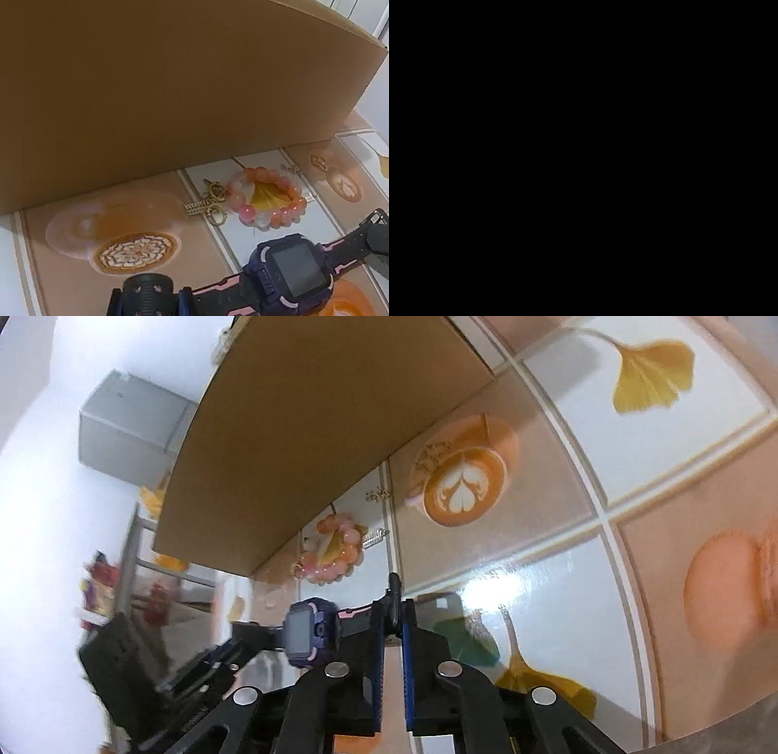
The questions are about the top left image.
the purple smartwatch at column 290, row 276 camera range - 5.1 inches
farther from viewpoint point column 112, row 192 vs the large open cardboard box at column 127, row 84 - Point column 112, row 192
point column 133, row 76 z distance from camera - 4.5 inches
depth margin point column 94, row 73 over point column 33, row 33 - 0.9 inches
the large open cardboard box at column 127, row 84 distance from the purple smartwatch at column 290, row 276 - 4.4 inches
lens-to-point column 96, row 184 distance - 5.9 inches
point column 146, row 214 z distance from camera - 5.9 inches
